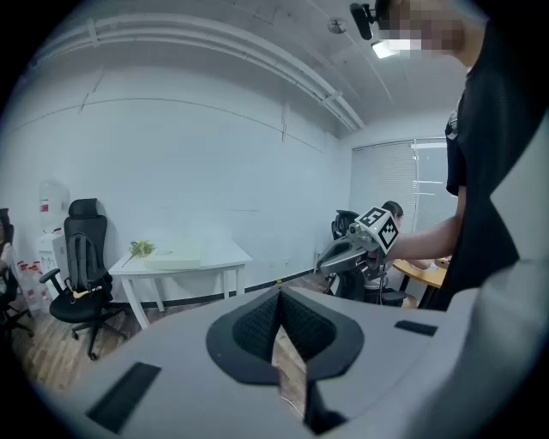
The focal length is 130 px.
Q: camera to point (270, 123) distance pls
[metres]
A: 1.43 metres.
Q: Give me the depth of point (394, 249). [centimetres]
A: 23 centimetres.
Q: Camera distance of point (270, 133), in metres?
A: 1.45 metres.
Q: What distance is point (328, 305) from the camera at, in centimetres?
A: 7 centimetres.
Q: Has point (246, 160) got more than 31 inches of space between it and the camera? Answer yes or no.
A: Yes.
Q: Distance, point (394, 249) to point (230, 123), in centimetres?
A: 164 centimetres.
